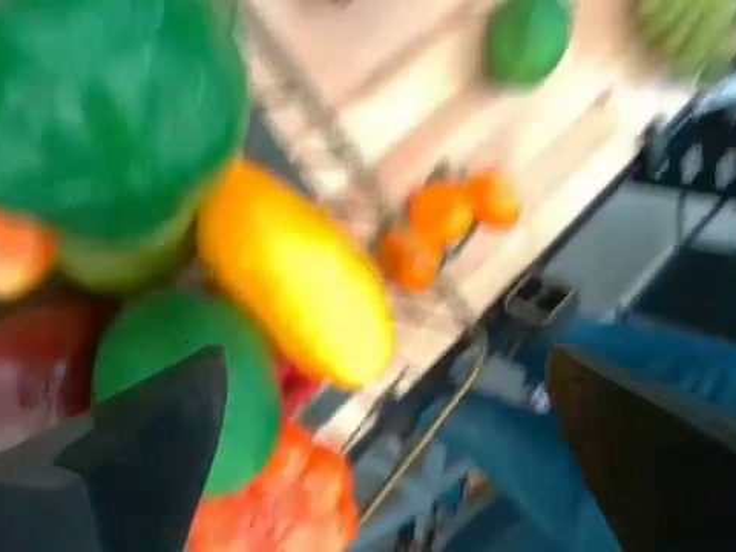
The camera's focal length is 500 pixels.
Question: I'm aiming for the large green fruit at <528, 31>: left or right from here?
(1) right
(2) left
Answer: 1

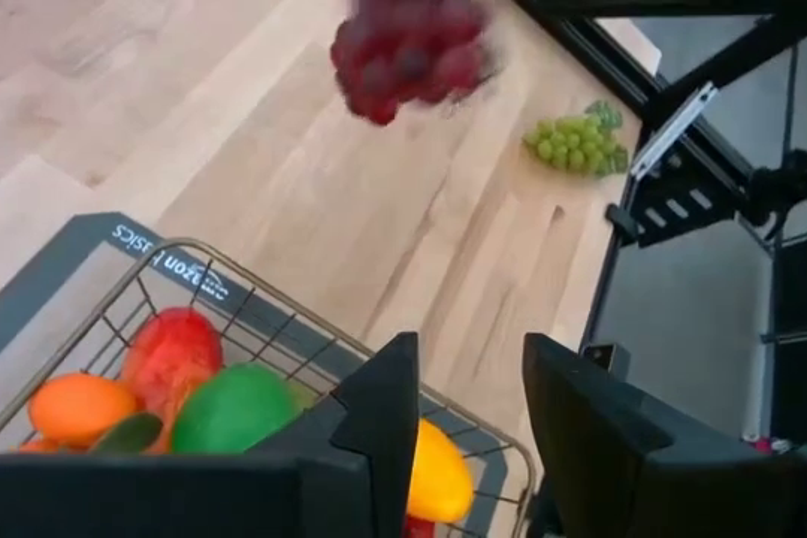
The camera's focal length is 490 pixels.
Question: I'm aiming for the leaf at <132, 435>: left or right from here?
(1) left
(2) right
Answer: 1

